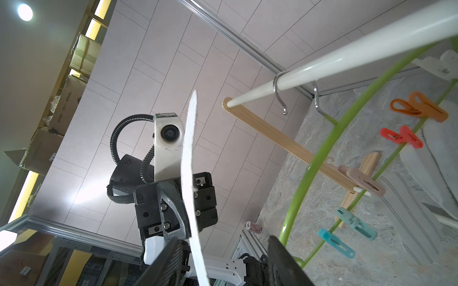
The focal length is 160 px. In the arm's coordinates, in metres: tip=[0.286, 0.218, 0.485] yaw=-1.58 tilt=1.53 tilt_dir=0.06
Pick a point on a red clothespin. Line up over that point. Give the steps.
Red clothespin: pixel (408, 137)
Going straight down, the gripper lands: below the picture
Gap right in the picture ≈ 0.125 m
Gap up in the picture ≈ 0.134 m
Picture right, in the arm's axes = (cos(yaw), sin(yaw)) = (cos(-1.58), sin(-1.58)) = (-0.009, -1.000)
Picture up, in the arm's axes = (-sin(yaw), cos(yaw)) = (1.000, -0.009)
Move = gap right × picture right + gap up × picture up = 0.125 × (-0.009, -1.000) + 0.134 × (1.000, -0.009) = (0.133, -0.126) m
Goal = tip + move = (0.286, 0.218) + (0.133, -0.126) = (0.419, 0.092) m
Distance to move = √(0.133² + (-0.126)²) = 0.183 m
Lined up before moving (within 0.02 m)? 0.183 ≥ 0.02, so no
